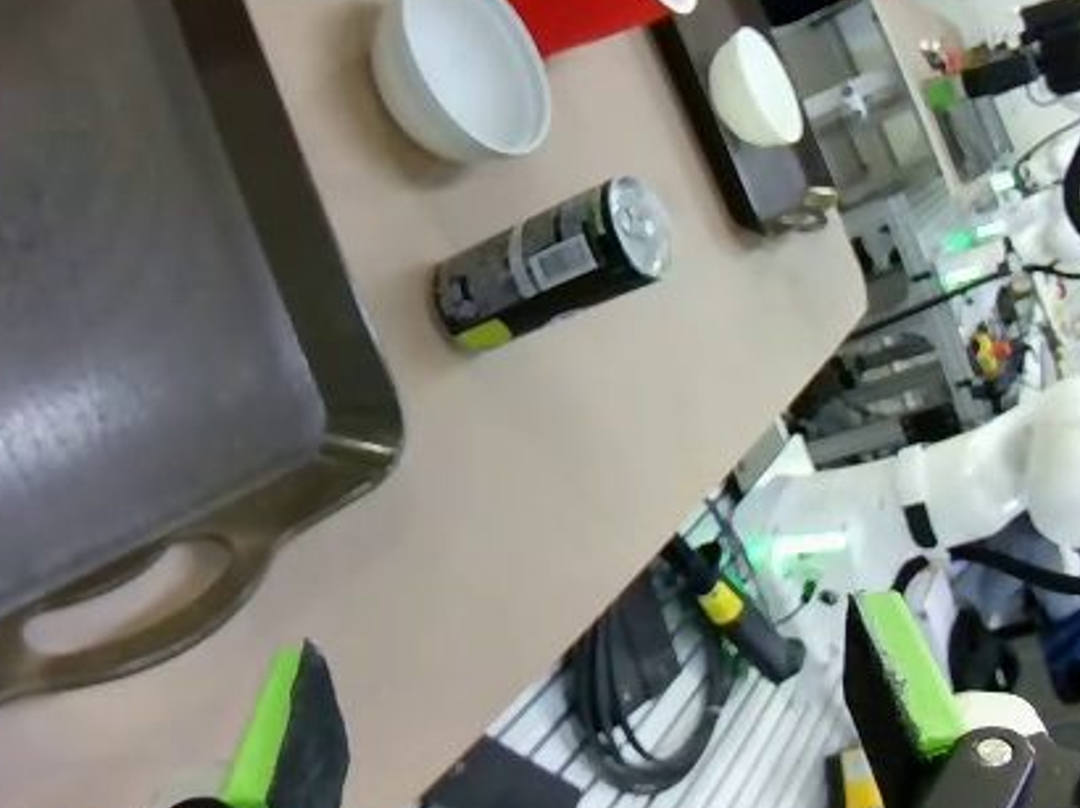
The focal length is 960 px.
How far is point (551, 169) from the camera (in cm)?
62.9
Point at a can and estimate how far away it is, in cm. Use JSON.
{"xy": [594, 246], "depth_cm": 41.6}
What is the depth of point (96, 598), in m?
0.291
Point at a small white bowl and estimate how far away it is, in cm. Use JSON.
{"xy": [464, 40], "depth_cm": 53.6}
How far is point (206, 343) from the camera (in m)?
0.373
